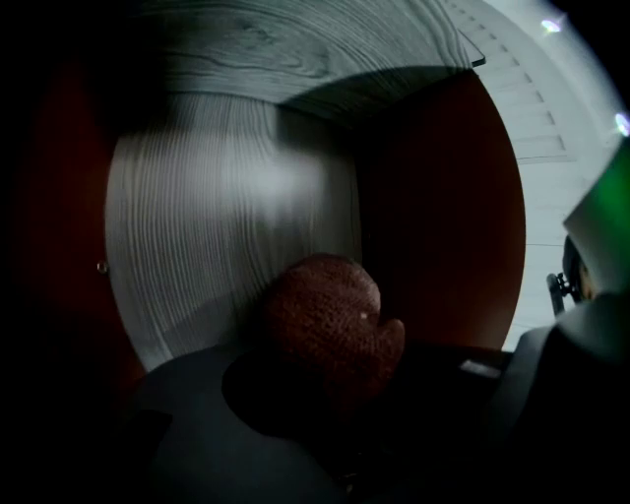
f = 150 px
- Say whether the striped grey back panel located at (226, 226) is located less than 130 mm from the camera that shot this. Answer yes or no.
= Yes.
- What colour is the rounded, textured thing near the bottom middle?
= It is a dark reddish brown.
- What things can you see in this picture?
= A cabinet-like compartment, a rounded textured object, dark gripper parts, a pale floor or wall area and bright lights
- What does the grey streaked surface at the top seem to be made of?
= It seems to be wood or a wood-effect board, as it has a visible grain pattern.
